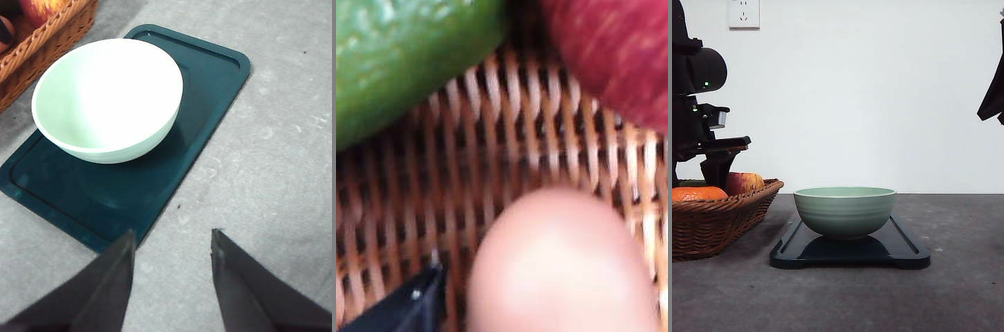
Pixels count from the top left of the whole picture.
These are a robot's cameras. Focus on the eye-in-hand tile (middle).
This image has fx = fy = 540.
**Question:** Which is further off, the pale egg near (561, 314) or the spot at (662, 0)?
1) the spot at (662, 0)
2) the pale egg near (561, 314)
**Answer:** 2

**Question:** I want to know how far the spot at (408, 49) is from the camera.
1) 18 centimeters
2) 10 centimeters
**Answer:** 2

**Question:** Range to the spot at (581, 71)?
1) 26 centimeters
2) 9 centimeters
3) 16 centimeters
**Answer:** 2

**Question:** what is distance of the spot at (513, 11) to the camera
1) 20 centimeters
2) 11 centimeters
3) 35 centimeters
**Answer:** 2

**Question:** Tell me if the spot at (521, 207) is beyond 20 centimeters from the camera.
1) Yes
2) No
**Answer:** 2

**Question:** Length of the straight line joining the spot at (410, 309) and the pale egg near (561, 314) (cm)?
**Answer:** 3 centimeters

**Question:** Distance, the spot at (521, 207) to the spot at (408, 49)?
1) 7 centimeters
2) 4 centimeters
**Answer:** 2

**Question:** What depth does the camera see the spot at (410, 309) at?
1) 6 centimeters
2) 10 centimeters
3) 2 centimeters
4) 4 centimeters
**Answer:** 2

